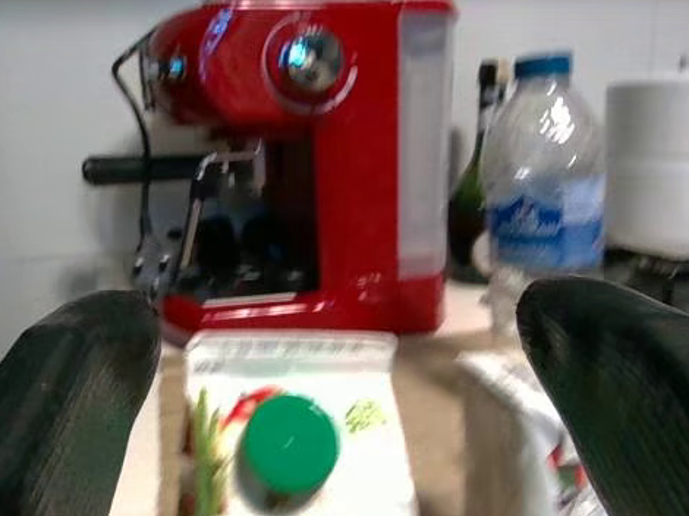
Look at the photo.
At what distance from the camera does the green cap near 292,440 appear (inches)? 7.1 inches
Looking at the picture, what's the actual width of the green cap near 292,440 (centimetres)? 2.9 centimetres
